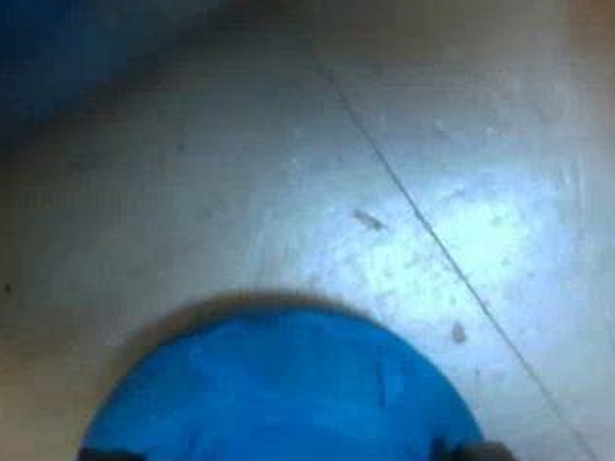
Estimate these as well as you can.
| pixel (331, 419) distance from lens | 11.7 centimeters |
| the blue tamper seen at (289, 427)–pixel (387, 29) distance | 5.3 centimeters |
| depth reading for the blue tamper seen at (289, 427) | 11.5 centimeters |
